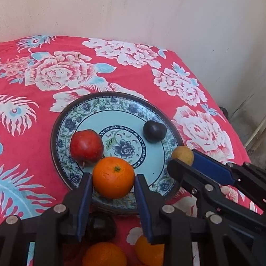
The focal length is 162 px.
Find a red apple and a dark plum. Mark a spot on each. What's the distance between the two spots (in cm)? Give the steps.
Red apple: at (86, 145), depth ≈ 13.6 cm
Dark plum: at (154, 131), depth ≈ 17.5 cm
Difference in the image plane ≈ 7.0 cm
Depth difference = 17.5 − 13.6 = 3.9 cm
Straight-line distance = √(difference in the image plane² + depth difference²) = √(7.0² + 3.9²) = 8.0 cm
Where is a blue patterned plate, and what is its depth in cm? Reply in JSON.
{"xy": [92, 117], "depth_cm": 18.6}
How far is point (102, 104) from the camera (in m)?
0.198
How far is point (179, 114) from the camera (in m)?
0.237
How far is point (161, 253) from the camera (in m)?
0.097
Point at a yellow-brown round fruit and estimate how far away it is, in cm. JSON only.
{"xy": [182, 155], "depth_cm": 13.6}
